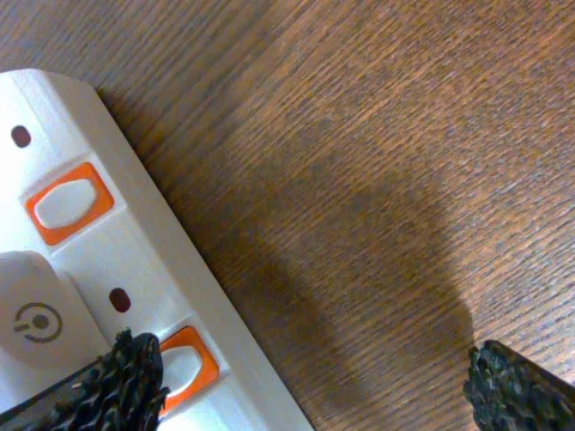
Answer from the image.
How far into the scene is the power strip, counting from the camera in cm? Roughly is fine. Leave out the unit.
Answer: 11
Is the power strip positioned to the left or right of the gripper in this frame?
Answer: left
